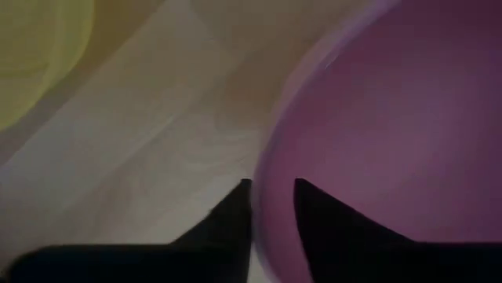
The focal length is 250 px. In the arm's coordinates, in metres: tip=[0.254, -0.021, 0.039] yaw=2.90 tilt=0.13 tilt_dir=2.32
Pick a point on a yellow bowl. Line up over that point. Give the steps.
Yellow bowl: pixel (32, 54)
Going straight down, the gripper lands at: (272, 178)
Gap right in the picture ≈ -0.110 m
Gap up in the picture ≈ 0.052 m
Picture right, in the arm's axes = (cos(yaw), sin(yaw)) = (cos(2.90), sin(2.90)) = (-0.971, 0.239)
Picture up, in the arm's axes = (-sin(yaw), cos(yaw)) = (-0.239, -0.971)
Move = gap right * picture right + gap up * picture up = -0.110 * (-0.971, 0.239) + 0.052 * (-0.239, -0.971) = (0.094, -0.077) m
Target = tip + move = (0.254, -0.021) + (0.094, -0.077) = (0.348, -0.098) m
Length of the move = sqrt(0.094^2 + (-0.077)^2) = 0.122 m
Lined up to begin with (within 0.02 m)? 0.122 >= 0.02, so no
